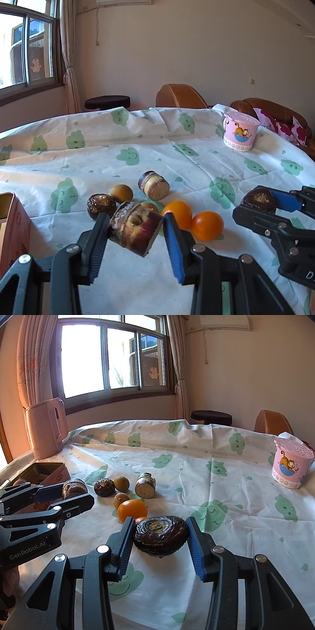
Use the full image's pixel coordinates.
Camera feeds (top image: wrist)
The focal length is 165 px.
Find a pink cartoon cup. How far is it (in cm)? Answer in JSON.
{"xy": [240, 133], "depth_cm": 33.2}
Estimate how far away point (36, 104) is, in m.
1.405
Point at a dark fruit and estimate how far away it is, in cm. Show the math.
Position in the image: (100, 205)
Opposite edges: (87, 208), (116, 203)
Size in the image = sqrt((116 - 87)**2 + (208 - 203)**2) = 29 px
Real size ~ 3.5 cm
Depth = focal length * real size / size in the image = 165 * 3.5 / 29 = 19.9 cm
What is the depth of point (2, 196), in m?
0.156
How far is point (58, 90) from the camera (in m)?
1.776
